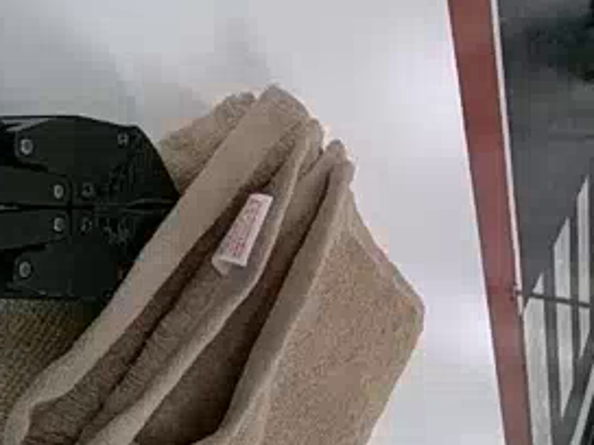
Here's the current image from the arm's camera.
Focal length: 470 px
> What's the range from the camera to the spot at (505, 145)? Answer in metres.
2.93 metres
> Compared with the spot at (529, 249), is the spot at (453, 238) farther from the camera? (yes/no)
No
> Camera distance of the spot at (525, 249)? Answer in metres.
3.48 metres
> From where this photo was taken, how far away is the spot at (527, 391)? Answer in metres.
3.89 metres
> How far is the spot at (536, 44) from the spot at (527, 391)? Answer in metres.
2.80 metres
> What depth would a depth sensor at the camera report for the spot at (529, 75)? Answer in metres.
3.21 metres
> how far is the spot at (453, 238) from the spot at (505, 145) in real life
Answer in metres.
2.79 metres
